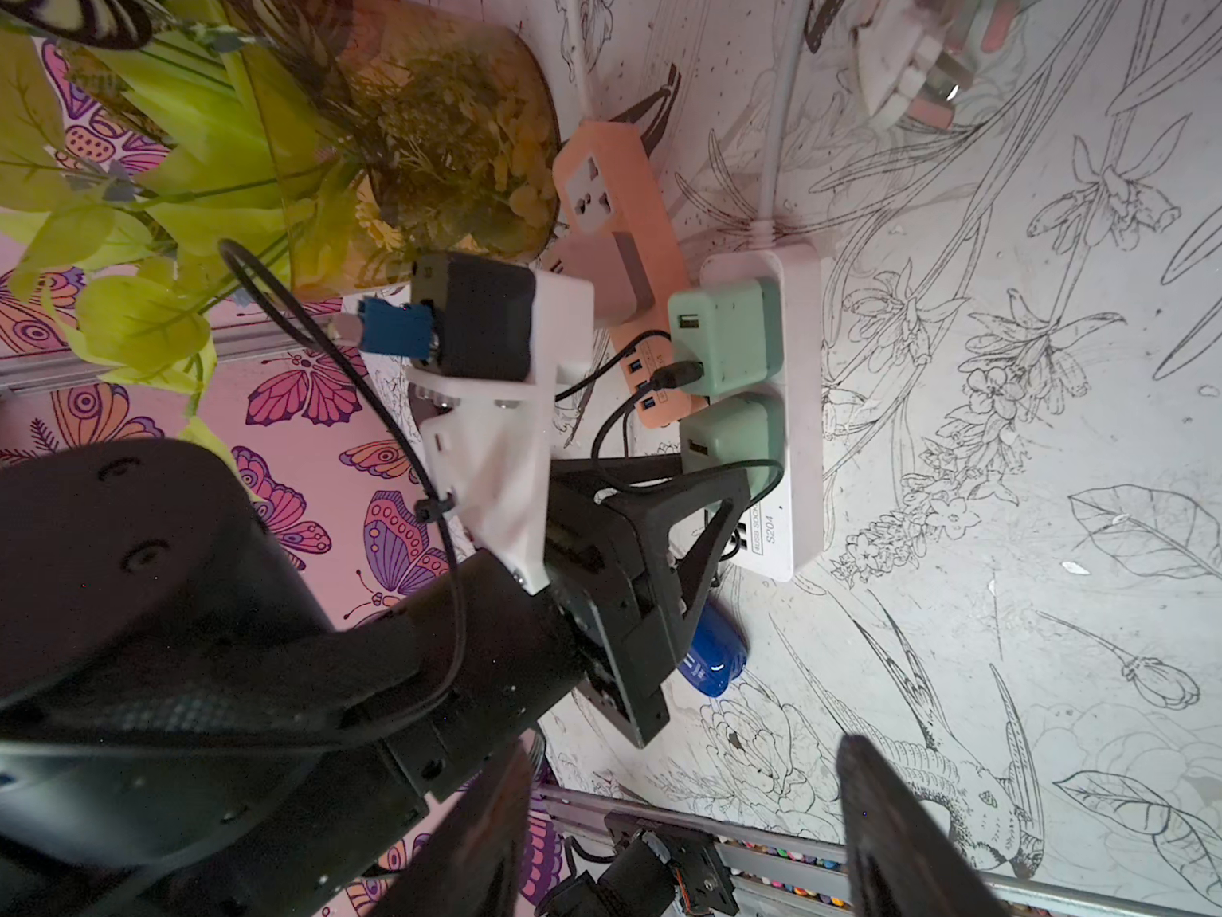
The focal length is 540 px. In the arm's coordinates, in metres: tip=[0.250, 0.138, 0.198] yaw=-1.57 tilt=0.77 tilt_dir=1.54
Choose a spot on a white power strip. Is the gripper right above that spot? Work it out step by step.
White power strip: pixel (784, 522)
Going straight down, the gripper lands at: (1016, 446)
Offset right in the image ≈ -0.084 m
Offset up in the image ≈ -0.055 m
Image right, in the arm's axes = (cos(yaw), sin(yaw)) = (cos(-1.57), sin(-1.57)) = (0.001, -1.000)
Image up, in the arm's axes = (-sin(yaw), cos(yaw)) = (1.000, 0.001)
Move = offset right × image right + offset up × image up = -0.084 × (0.001, -1.000) + (-0.055) × (1.000, 0.001) = (-0.055, 0.084) m
New position = tip + move = (0.250, 0.138) + (-0.055, 0.084) = (0.195, 0.222) m
Length of the move = √((-0.055)² + 0.084²) = 0.100 m
Lined up (within 0.02 m)? 0.100 ≥ 0.02, so no
